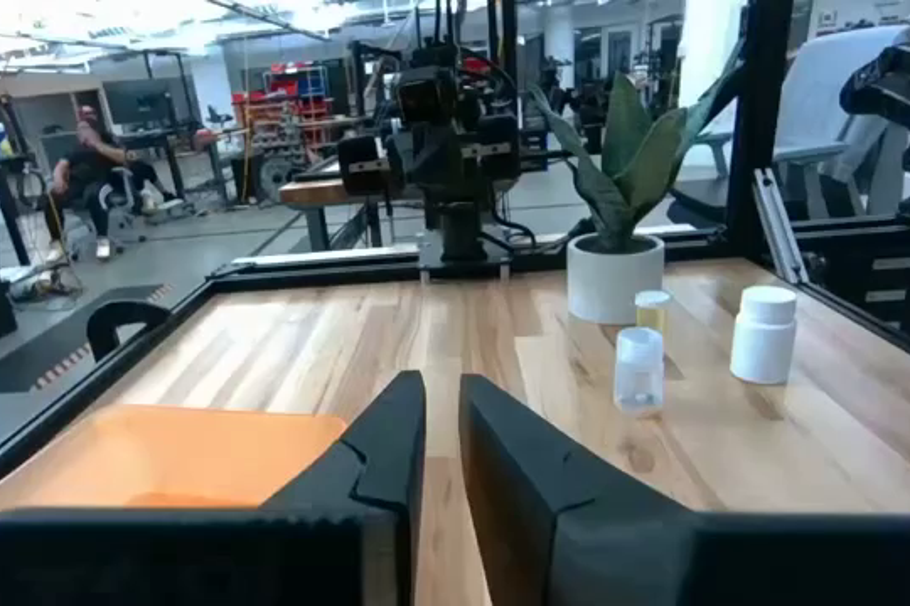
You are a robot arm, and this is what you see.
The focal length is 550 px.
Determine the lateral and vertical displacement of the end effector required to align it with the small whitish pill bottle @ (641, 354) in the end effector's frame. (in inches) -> right by 7 inches, then down by 4 inches
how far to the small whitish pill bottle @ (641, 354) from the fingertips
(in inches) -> 13 inches
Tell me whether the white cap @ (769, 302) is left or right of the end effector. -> right
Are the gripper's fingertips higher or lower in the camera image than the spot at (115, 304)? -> lower
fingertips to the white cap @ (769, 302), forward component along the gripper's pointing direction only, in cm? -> 29 centimeters
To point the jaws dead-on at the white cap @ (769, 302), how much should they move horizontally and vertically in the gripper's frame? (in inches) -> right by 11 inches, then down by 3 inches
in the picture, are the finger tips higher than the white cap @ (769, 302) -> no
